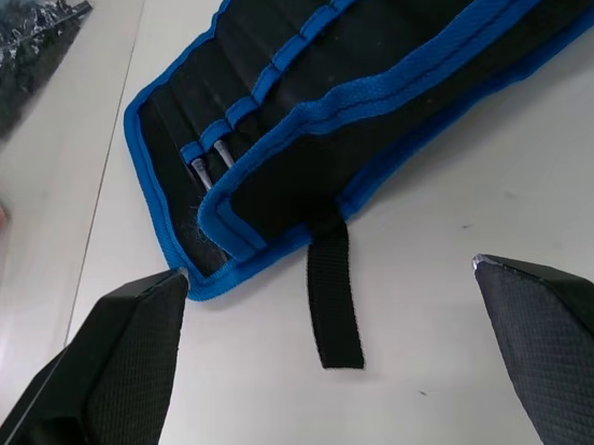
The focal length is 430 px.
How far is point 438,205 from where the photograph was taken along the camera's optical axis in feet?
0.497

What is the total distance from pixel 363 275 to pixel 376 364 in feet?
0.104

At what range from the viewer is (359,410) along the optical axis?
13.4 centimetres

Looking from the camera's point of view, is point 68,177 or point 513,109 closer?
point 513,109

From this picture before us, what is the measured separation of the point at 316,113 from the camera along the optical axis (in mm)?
132

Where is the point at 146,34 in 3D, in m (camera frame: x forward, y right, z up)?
(0.291, -0.103, 0.129)

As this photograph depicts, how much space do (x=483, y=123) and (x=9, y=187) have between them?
0.316 metres

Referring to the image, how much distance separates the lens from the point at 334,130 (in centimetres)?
13.4

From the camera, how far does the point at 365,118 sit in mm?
130

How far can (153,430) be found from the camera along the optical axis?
75 millimetres

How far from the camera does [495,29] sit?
12.0 cm

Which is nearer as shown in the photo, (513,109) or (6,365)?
(513,109)

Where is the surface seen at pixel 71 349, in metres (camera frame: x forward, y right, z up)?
(0.062, -0.034, -0.019)

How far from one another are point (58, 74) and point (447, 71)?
0.348 metres

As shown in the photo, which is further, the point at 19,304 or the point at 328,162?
the point at 19,304

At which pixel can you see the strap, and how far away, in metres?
[335, 292], 0.156 metres

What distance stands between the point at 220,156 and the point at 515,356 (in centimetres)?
14.8

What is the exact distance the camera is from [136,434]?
6.7cm
